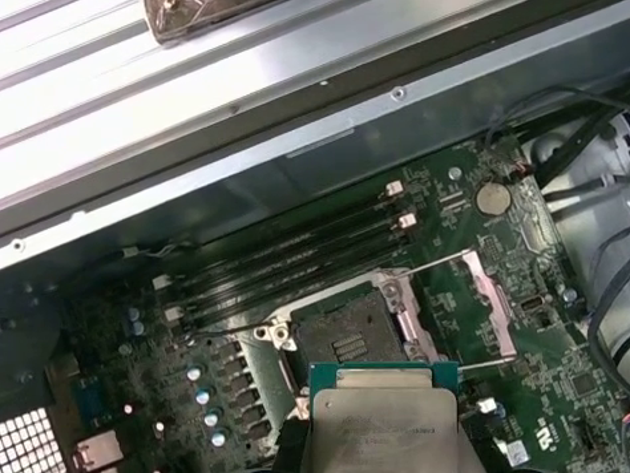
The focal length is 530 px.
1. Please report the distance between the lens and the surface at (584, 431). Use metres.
0.298 metres
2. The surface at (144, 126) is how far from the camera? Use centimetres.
36.1 centimetres
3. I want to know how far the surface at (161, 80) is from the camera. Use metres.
0.364 metres
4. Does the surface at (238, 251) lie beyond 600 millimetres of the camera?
no
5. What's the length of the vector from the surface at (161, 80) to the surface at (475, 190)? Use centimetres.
22.1 centimetres
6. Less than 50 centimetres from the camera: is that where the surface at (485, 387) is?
yes
